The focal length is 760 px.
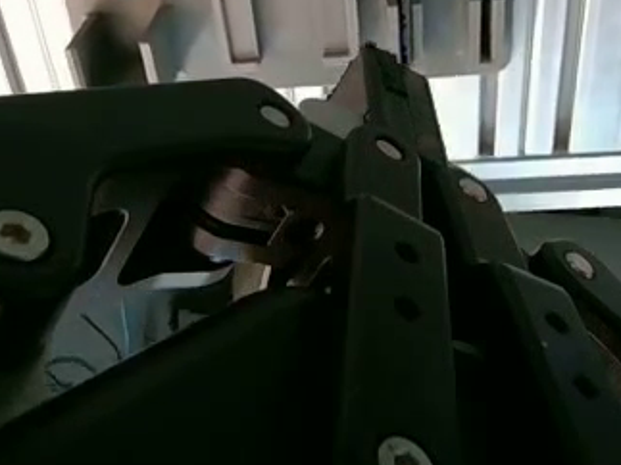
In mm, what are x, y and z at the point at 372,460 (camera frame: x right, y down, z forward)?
(5, 20, 69)

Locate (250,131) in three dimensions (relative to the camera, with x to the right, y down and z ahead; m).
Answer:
(-0.009, -0.015, 0.110)

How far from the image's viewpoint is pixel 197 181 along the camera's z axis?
0.11 m

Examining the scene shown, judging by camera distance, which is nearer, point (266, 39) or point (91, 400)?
point (91, 400)

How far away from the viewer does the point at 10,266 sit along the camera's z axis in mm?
74

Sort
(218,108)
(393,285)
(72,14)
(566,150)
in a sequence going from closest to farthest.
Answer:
(393,285), (218,108), (72,14), (566,150)

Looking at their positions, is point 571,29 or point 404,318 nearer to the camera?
point 404,318

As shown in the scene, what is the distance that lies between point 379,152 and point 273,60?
9.95 inches

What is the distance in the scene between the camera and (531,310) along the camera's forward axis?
0.321ft

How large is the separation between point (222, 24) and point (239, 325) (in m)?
0.28

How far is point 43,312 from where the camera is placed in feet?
0.25

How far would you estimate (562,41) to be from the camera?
36.0 centimetres

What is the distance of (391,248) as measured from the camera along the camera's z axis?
0.319 feet

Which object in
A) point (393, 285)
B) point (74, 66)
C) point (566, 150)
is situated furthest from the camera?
point (566, 150)

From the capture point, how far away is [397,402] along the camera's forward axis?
0.249 feet

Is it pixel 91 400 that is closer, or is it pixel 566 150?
pixel 91 400

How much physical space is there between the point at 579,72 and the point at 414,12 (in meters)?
0.10

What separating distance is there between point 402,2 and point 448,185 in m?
0.21

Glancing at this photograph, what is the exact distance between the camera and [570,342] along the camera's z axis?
0.10 metres

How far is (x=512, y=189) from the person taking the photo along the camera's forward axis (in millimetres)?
416

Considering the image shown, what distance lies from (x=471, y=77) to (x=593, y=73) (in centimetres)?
6.1

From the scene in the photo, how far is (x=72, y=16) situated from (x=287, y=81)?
0.11m

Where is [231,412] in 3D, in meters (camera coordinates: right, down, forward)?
(-0.008, 0.017, 0.076)
